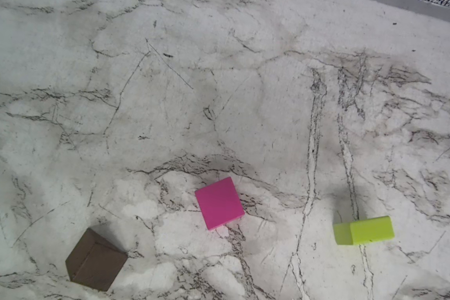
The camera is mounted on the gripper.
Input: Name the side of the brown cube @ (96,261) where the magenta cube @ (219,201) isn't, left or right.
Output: left
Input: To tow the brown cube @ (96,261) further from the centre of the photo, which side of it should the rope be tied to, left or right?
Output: left
